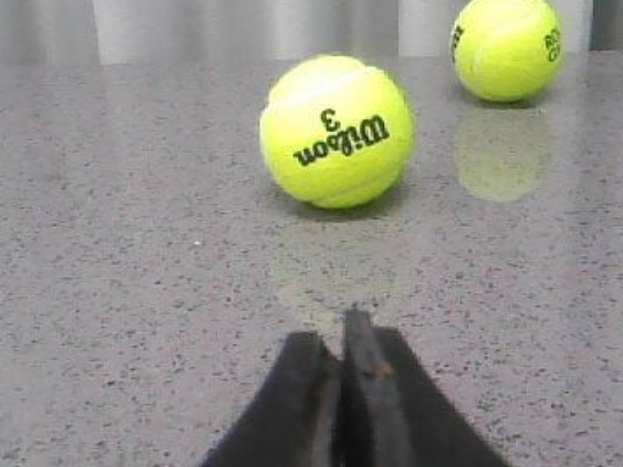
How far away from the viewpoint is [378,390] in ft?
0.32

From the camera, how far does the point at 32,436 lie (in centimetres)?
26.3

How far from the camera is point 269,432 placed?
0.09 m

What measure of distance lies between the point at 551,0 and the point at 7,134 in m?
0.40

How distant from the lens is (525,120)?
1.627ft

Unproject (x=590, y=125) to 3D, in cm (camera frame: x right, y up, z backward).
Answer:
(15.7, 6.1, -47.9)

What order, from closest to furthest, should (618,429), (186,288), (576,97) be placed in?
(618,429) < (186,288) < (576,97)

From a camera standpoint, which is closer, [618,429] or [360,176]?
[618,429]

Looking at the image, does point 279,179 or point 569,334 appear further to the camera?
point 279,179

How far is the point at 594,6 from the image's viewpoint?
0.65 metres

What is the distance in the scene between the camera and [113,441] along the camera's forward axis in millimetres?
257

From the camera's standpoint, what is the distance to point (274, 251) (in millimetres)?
362

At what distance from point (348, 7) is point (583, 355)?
43.6 cm

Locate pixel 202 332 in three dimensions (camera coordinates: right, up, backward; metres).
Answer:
(-0.038, -0.035, -0.308)

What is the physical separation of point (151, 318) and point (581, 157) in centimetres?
24.0

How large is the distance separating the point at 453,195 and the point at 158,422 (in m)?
0.19

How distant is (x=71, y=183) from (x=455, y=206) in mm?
198

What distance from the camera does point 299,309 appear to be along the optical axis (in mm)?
318

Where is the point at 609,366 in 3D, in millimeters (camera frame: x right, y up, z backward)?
(95, -42, -274)

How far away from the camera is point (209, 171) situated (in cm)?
44.9

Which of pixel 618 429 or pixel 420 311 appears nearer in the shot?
pixel 618 429

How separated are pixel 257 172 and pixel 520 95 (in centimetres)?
17.9

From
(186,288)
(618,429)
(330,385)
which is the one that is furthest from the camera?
(186,288)
